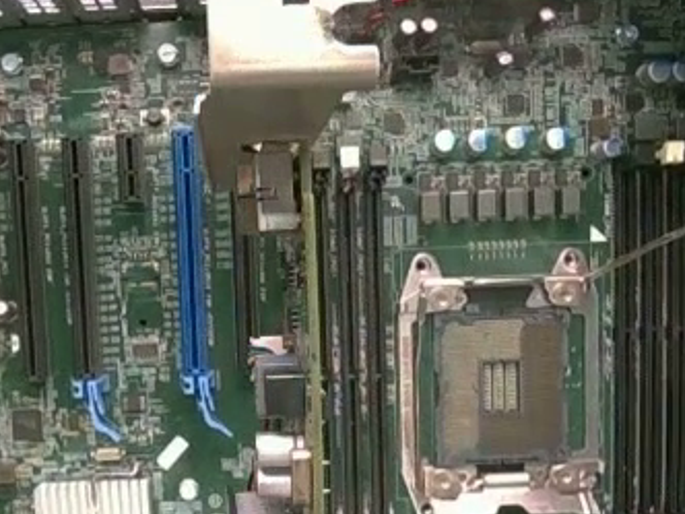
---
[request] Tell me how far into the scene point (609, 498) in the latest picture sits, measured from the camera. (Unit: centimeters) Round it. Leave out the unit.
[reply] 32
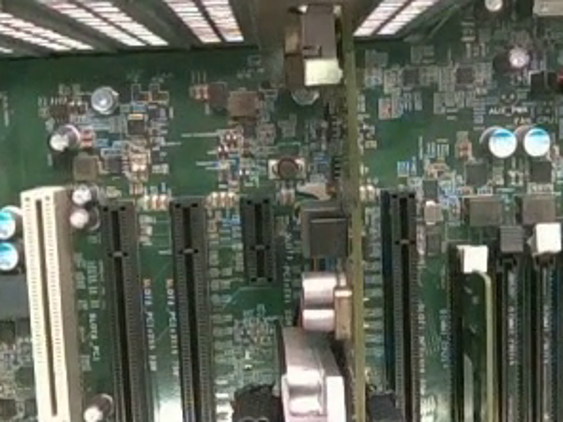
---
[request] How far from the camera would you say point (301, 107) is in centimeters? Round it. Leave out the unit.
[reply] 22
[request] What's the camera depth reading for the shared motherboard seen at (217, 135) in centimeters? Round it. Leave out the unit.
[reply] 22
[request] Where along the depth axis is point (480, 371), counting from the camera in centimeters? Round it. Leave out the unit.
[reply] 22
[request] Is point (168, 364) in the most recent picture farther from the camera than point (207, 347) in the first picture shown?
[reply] Nope
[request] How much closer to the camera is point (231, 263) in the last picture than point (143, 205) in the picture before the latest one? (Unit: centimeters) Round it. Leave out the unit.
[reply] 8
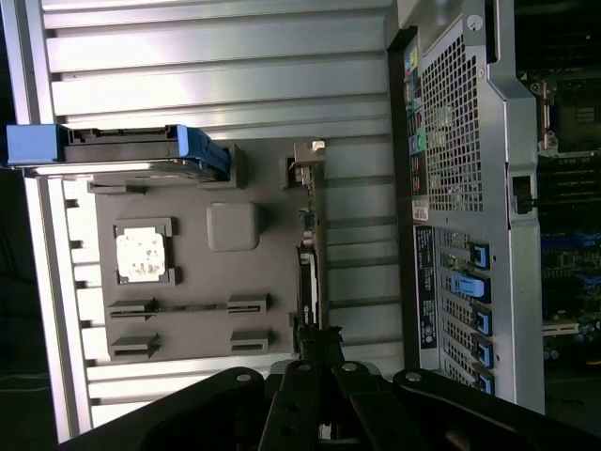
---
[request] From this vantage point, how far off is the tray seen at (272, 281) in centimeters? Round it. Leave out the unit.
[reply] 36
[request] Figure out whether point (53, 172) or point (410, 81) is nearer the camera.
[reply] point (53, 172)
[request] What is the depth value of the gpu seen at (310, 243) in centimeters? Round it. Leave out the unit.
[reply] 29
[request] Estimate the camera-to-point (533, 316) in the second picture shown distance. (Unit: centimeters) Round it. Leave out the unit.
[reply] 22
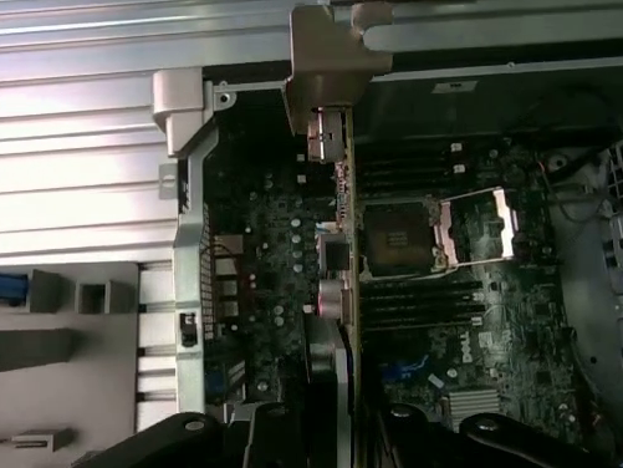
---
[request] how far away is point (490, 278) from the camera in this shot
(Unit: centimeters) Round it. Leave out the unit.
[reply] 44
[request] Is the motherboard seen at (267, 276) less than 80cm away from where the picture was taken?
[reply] Yep
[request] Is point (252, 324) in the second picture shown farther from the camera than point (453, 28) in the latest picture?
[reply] Nope
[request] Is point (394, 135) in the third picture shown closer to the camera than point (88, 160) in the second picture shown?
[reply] Nope
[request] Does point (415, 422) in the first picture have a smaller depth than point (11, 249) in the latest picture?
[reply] Yep
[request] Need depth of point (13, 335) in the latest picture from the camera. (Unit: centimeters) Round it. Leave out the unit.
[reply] 36
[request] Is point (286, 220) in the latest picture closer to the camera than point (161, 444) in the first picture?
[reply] Nope
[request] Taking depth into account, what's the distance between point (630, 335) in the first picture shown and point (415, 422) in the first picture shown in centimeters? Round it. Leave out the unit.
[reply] 9
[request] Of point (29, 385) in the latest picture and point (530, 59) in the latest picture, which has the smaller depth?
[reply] point (530, 59) in the latest picture
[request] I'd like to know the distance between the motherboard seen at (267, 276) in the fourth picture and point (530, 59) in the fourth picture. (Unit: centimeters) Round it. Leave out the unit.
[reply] 27
